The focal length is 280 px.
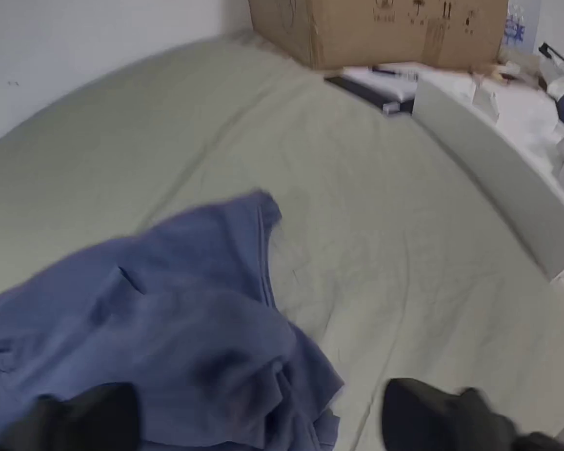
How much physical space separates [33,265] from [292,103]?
1.326ft

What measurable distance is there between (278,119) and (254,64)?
0.27m

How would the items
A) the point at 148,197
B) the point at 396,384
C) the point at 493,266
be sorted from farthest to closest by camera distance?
the point at 148,197
the point at 493,266
the point at 396,384

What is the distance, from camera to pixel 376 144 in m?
0.31

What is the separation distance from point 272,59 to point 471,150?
0.46 metres

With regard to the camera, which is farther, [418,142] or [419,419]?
[418,142]

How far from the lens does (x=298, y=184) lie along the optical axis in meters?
0.27

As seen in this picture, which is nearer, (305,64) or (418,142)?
(418,142)

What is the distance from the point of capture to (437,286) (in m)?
0.19

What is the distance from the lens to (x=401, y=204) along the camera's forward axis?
248mm

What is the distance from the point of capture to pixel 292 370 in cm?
15.5

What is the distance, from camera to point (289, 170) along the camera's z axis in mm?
286

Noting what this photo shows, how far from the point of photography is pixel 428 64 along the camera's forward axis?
507 millimetres

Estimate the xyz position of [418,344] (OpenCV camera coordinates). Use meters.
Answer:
(0.096, 0.079, 0.165)

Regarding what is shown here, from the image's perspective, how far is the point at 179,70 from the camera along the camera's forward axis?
58.5 cm

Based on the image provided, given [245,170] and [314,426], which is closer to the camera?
[314,426]

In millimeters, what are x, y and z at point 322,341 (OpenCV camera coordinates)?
(28, 77, 174)

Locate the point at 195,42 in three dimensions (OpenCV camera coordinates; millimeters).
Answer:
(-278, -643, 806)

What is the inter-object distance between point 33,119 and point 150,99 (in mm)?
652

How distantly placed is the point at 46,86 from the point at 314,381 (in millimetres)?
1238

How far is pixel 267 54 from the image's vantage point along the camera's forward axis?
57.9 centimetres

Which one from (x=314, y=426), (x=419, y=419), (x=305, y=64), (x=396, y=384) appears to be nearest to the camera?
(x=419, y=419)

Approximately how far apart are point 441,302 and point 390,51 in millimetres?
516
